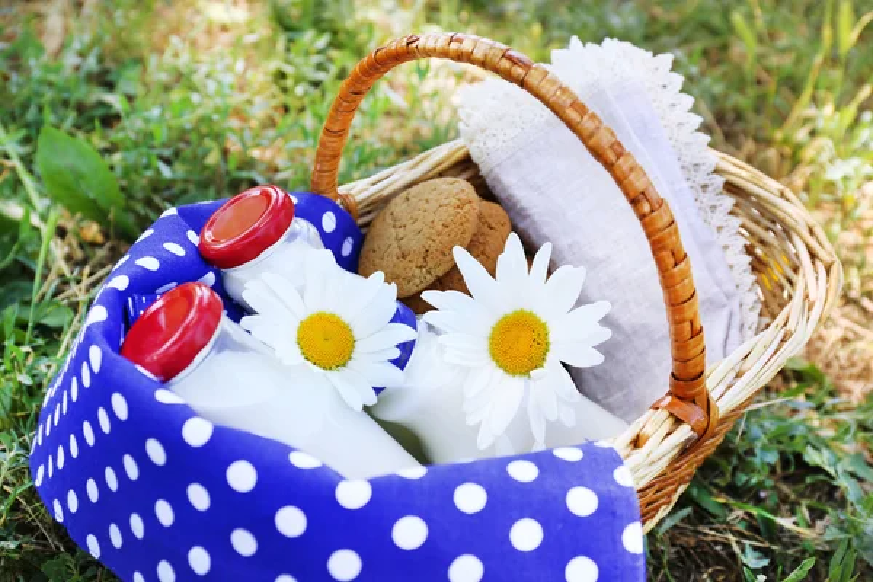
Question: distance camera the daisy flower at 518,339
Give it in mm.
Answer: About 582 mm.

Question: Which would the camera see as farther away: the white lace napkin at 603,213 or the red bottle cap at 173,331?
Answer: The white lace napkin.

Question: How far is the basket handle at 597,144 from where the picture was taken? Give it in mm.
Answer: About 558 mm.

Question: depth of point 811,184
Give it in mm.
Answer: About 915 mm.

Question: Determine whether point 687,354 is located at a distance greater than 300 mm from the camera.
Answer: Yes.

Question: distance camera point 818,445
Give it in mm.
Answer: About 751 mm.

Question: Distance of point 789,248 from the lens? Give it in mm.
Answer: About 715 mm.

